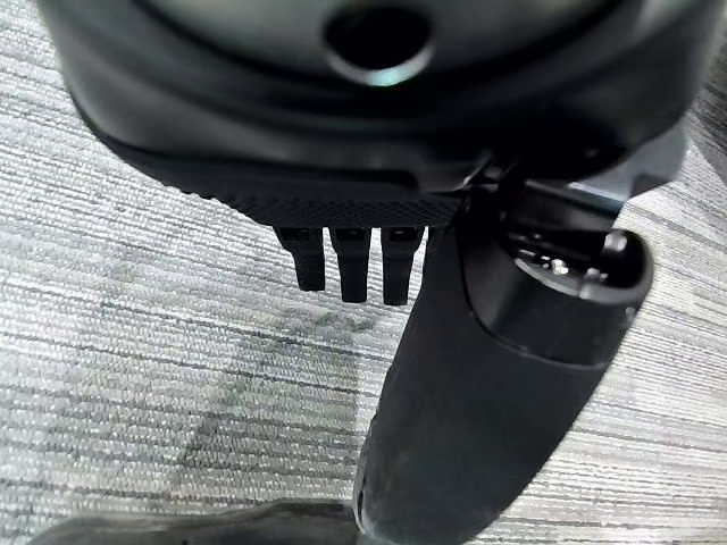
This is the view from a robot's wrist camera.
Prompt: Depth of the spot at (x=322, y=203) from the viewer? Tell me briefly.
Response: Roughly 70 mm from the viewpoint.

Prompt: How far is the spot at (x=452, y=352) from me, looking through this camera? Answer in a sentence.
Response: I'd say 66 mm.

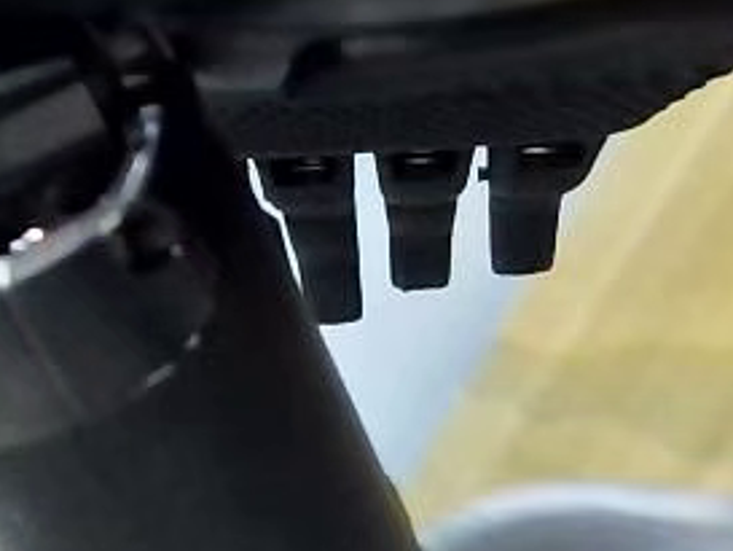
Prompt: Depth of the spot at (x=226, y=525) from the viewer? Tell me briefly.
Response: Roughly 64 mm from the viewpoint.

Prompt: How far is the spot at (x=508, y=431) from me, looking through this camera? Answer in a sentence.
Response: I'd say 279 mm.

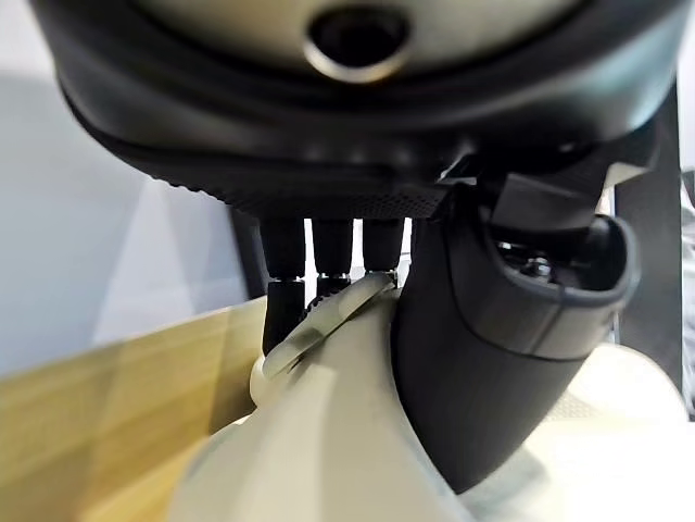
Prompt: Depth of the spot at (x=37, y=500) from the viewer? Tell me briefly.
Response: Roughly 127 mm from the viewpoint.

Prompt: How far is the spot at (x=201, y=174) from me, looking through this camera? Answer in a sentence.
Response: I'd say 61 mm.

